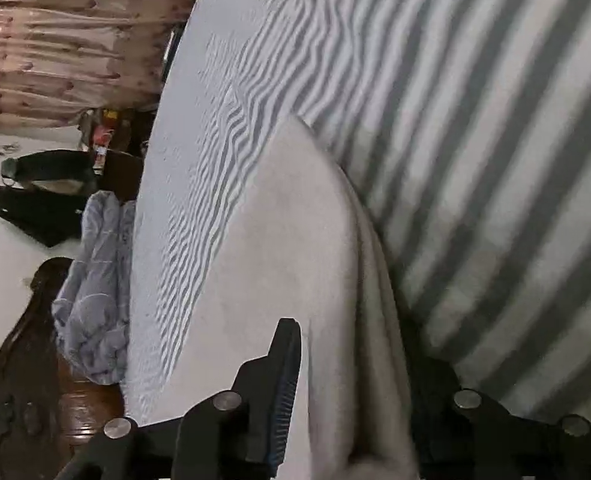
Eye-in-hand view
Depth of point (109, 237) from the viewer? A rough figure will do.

135cm.

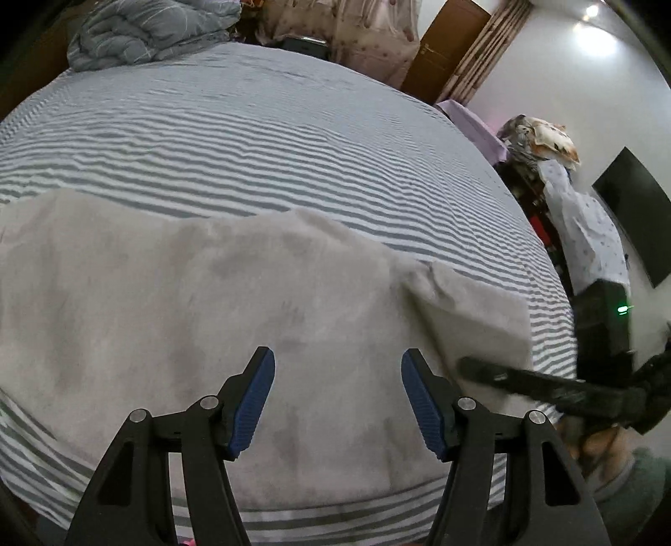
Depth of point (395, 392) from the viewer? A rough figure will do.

18cm.

